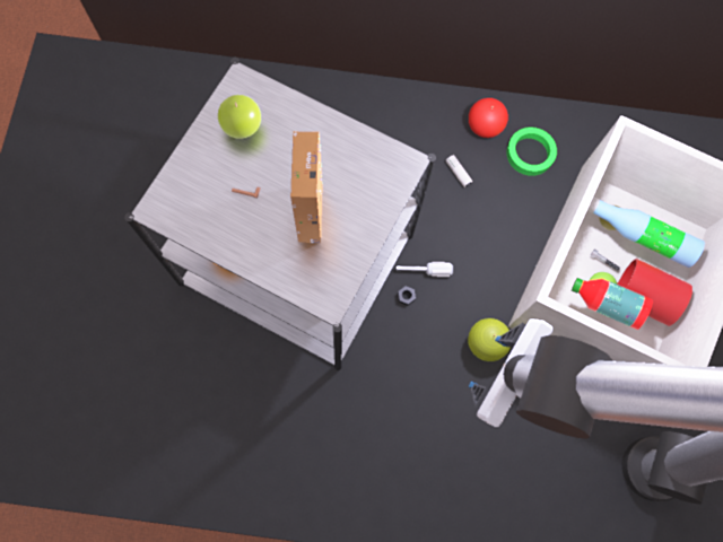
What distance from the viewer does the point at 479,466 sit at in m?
1.352

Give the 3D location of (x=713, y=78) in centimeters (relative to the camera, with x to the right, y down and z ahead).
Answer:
(88.4, -48.4, 179.1)

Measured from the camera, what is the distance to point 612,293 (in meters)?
1.327

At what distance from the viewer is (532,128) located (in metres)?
1.535

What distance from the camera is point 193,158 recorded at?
1.114m

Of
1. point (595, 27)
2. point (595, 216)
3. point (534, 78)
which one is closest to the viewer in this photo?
point (595, 216)

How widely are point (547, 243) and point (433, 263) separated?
24.7 cm

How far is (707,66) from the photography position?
174.6cm

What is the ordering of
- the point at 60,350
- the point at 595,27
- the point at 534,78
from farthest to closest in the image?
the point at 534,78 > the point at 595,27 > the point at 60,350

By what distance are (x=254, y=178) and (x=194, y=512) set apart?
0.639 meters

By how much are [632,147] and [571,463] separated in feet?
2.027

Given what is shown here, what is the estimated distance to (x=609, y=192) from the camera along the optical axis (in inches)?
59.82

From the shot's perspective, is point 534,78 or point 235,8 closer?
point 235,8

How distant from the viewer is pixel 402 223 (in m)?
1.286

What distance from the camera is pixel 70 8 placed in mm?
2531

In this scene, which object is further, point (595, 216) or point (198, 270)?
point (595, 216)

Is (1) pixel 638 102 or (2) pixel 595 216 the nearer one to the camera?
(2) pixel 595 216

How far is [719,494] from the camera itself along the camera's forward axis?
53.17 inches

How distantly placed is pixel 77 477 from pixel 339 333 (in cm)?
63.5

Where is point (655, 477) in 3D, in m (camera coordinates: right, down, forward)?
(0.506, 0.354, 1.226)

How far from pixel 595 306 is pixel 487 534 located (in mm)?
470

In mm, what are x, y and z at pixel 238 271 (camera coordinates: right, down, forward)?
(-183, 1, 1063)

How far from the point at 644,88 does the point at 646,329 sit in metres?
0.756
